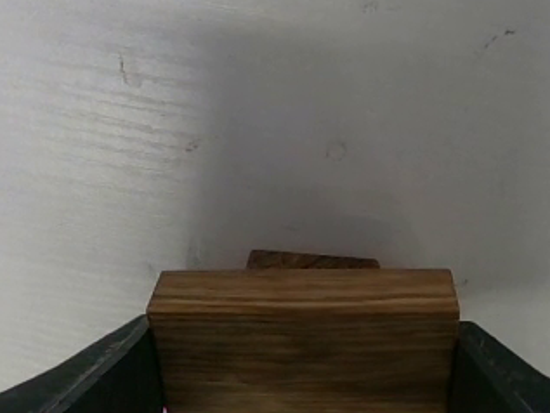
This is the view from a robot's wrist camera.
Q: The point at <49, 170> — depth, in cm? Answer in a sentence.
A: I'd say 15.1 cm.
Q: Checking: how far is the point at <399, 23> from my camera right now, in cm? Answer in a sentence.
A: I'd say 12.8 cm.
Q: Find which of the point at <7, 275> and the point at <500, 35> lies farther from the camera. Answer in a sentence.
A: The point at <7, 275> is the more distant one.
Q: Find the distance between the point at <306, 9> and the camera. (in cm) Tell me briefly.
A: Depth: 12.9 cm.
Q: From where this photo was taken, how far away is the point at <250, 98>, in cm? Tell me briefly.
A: Maybe 13.8 cm.
